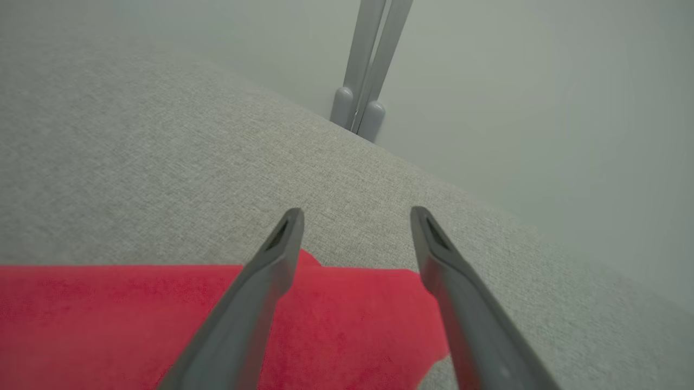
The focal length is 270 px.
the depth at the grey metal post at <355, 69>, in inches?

Roughly 19.7 inches from the viewpoint.

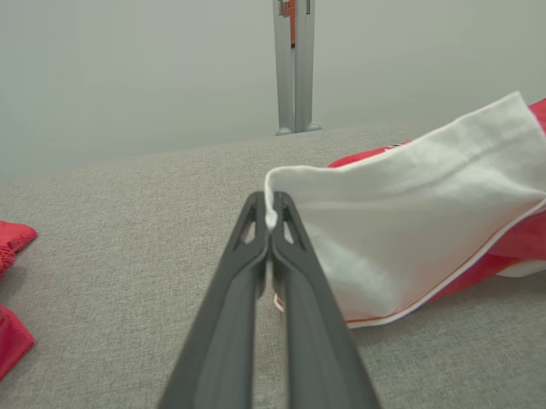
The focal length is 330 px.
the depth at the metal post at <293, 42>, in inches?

Roughly 24.8 inches from the viewpoint.

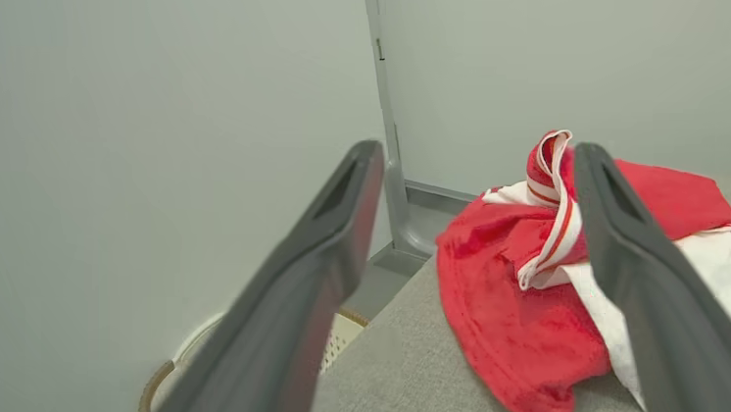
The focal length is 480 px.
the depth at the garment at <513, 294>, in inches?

Roughly 12.3 inches from the viewpoint.

